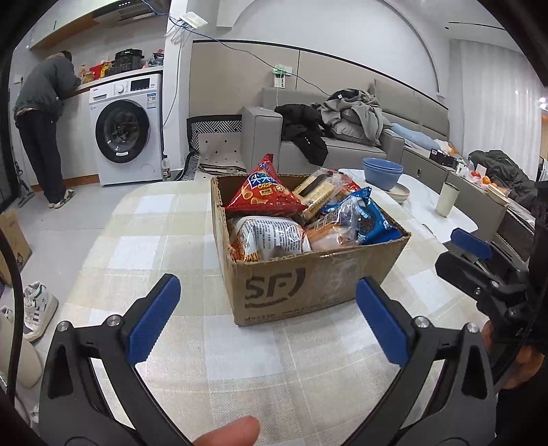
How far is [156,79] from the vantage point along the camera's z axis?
1426 mm

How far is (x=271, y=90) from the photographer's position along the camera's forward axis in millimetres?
2306

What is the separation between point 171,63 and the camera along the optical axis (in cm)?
138.5

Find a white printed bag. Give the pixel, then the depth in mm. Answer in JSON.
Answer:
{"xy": [271, 237], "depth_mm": 173}

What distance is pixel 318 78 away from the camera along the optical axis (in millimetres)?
2468

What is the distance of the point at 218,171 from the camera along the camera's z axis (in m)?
2.164

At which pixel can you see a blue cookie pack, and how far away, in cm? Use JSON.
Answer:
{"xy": [363, 220], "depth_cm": 19.7}

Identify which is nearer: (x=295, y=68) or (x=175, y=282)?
(x=175, y=282)

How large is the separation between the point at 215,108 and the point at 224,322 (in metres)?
2.834

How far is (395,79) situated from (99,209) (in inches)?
175.13

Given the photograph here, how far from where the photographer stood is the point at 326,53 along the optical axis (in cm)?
228.5

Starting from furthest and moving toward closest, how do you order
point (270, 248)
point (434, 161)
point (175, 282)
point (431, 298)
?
point (434, 161) → point (431, 298) → point (270, 248) → point (175, 282)

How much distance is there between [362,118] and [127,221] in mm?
2325

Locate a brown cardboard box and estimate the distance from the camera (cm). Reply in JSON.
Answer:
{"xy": [308, 278], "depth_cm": 18.3}

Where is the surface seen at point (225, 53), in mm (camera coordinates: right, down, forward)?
(-549, -2128, 2131)

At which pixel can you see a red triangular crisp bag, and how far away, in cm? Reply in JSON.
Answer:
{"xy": [264, 192], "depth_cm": 20.2}

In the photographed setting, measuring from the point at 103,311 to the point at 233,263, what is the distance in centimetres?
20.5

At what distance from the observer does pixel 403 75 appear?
2.510 m

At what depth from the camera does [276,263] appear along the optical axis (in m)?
0.162

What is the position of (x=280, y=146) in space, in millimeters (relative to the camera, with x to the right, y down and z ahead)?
(96, -509, 1510)

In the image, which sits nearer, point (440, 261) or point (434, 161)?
point (440, 261)
